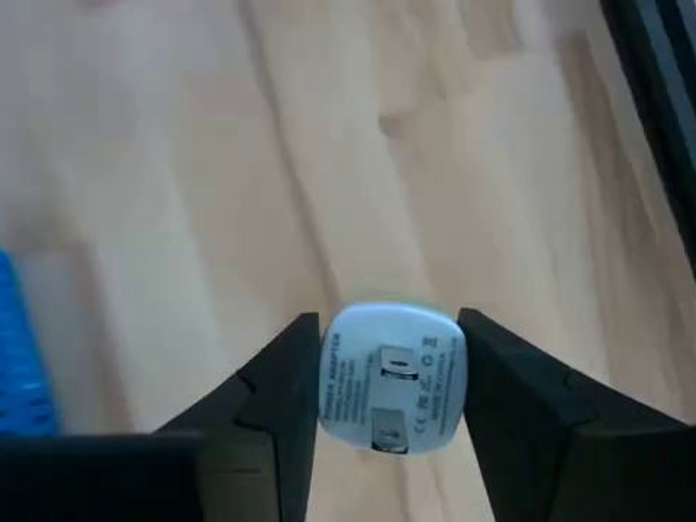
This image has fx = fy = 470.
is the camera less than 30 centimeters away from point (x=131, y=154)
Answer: Yes.
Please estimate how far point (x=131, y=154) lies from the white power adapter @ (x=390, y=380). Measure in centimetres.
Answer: About 15.9 centimeters.
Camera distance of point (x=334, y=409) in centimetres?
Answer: About 9.3 centimeters.
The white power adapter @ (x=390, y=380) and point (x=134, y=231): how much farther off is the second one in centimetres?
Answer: About 10.4 centimeters.
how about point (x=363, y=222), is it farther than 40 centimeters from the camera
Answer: No.
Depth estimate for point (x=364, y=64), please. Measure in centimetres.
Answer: About 18.8 centimeters.
